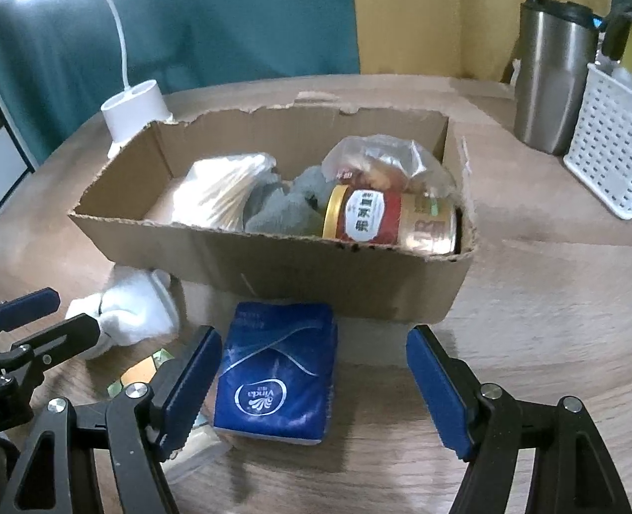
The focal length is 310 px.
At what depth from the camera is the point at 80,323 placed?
124 millimetres

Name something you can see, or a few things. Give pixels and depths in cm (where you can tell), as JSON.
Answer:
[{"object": "grey cloth", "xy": [284, 210], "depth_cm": 18.0}, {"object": "crinkled clear bag", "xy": [384, 160]}, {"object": "steel tumbler", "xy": [553, 75]}, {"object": "blue tissue pack", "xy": [279, 369], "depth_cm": 14.5}, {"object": "yellow-lidded jar", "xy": [391, 220], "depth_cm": 13.8}, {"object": "open box", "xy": [299, 269], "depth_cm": 14.3}]

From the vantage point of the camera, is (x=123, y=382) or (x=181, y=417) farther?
(x=123, y=382)

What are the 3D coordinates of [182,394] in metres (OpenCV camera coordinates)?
(-0.038, 0.039, 0.074)

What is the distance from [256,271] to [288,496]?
11.8 cm

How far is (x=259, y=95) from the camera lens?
40.9cm

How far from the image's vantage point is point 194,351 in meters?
0.090

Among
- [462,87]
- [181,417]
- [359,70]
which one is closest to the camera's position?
[181,417]

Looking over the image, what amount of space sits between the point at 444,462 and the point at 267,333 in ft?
0.379

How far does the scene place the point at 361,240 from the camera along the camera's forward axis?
0.455ft

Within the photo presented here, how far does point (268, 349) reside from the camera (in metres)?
0.152

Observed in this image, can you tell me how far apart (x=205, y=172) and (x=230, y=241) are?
10.7 cm

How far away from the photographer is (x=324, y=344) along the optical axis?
0.151m

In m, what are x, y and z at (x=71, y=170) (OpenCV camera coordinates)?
(-0.398, -0.137, 0.367)

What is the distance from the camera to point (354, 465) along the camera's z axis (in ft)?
0.405

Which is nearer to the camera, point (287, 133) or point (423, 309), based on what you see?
point (423, 309)

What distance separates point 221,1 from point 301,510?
0.578 metres

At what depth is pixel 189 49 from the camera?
41.1 centimetres
